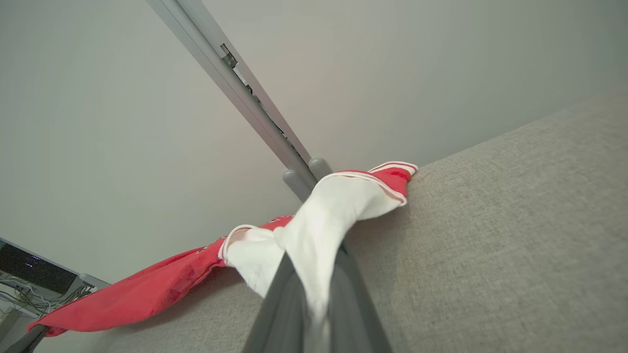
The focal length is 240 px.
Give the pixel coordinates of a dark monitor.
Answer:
(29, 266)

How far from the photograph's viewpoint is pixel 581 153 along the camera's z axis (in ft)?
0.44

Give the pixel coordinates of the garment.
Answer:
[339, 205]
